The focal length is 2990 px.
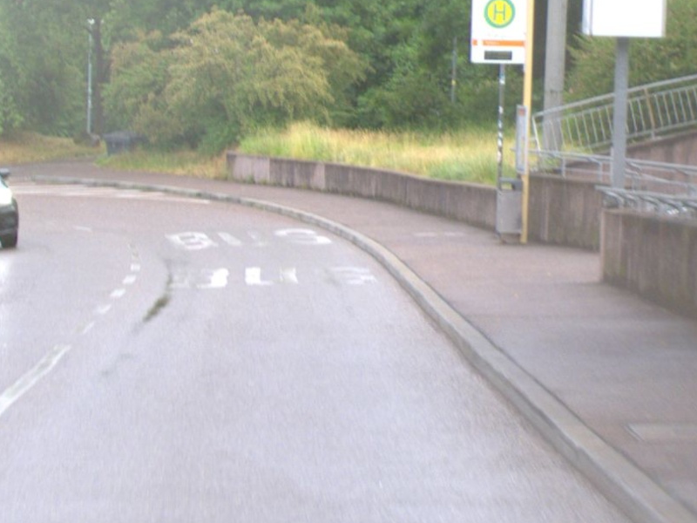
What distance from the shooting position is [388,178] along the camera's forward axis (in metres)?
53.4

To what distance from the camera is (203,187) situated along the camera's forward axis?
5804cm

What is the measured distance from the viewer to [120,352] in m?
22.5

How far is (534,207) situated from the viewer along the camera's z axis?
3955 centimetres

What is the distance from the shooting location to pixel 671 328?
22.9m

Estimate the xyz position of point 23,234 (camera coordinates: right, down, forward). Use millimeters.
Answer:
(-4812, -409, 44211)

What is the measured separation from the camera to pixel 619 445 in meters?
14.7

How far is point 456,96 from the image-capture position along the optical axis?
75.5 meters

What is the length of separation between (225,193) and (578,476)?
1688 inches

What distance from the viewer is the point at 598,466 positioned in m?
14.1

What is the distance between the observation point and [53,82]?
243 ft

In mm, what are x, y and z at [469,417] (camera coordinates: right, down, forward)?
(691, 886, 17107)

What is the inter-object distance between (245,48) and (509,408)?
152 feet

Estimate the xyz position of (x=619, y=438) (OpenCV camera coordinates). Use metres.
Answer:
(1.34, 0.87, 14.84)

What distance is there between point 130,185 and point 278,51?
4.50 metres

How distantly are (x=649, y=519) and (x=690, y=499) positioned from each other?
0.40 meters

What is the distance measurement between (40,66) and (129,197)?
15888 millimetres
